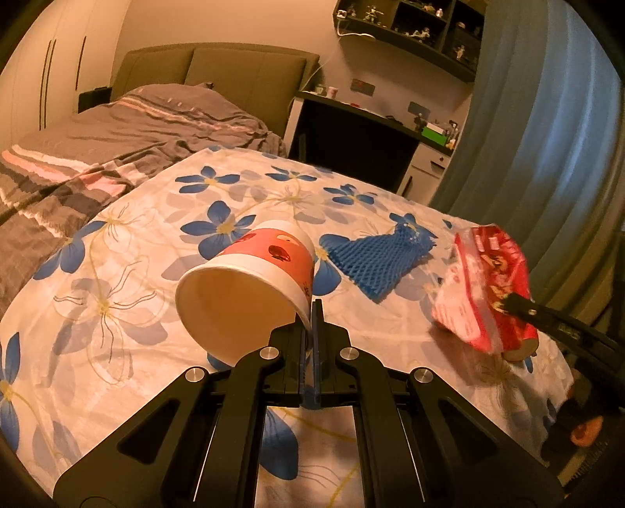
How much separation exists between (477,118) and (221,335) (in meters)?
1.373

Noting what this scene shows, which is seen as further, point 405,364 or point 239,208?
point 239,208

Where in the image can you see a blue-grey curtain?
(547, 136)

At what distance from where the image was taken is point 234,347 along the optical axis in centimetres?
12.3

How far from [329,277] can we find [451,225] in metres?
0.401

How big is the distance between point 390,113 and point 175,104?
4.851ft

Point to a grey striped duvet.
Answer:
(97, 156)

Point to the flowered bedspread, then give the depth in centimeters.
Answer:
(116, 296), 14.0 centimeters

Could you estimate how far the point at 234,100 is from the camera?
126.0cm

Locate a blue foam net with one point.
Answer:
[383,262]

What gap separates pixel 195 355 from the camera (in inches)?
5.29

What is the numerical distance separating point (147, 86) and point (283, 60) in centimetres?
93.2

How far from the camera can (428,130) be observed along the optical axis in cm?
131.6

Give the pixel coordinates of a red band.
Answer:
(284,253)

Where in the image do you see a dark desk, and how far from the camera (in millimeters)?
(351, 141), 1366 millimeters

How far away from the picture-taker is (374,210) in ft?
1.319

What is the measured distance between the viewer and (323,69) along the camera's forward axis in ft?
4.443

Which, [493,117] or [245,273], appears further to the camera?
[493,117]

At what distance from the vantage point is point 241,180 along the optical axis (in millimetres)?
353

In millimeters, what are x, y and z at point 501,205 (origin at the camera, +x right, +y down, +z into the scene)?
(726, -165, 670)

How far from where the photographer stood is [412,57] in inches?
47.03

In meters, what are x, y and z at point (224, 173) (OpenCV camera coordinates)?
(-0.140, -0.125, 0.360)

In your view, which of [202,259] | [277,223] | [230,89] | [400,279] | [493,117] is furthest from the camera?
[230,89]
